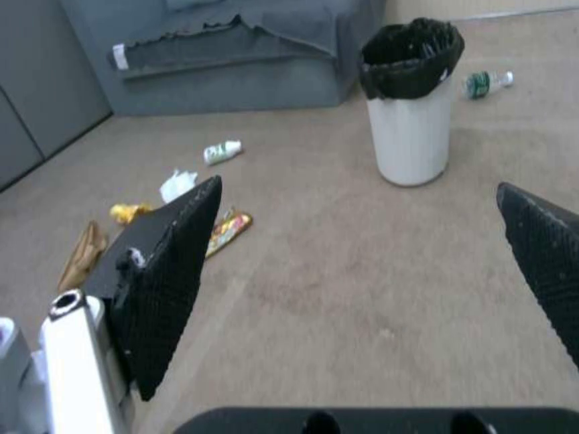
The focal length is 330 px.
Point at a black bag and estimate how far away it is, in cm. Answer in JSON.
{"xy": [412, 46], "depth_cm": 90.4}
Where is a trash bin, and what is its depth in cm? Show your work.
Position in the image: (401, 131)
Edges: (366, 94), (450, 107)
Apparent span = sqrt((450 - 366)^2 + (107 - 94)^2) = 85 px
True span: about 20.7 cm
Distance from the camera = focal length * true span / apparent span = 330 * 20.7 / 85 = 80.4 cm
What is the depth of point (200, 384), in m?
0.63
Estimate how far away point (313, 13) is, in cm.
116.8
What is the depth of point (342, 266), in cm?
75.1
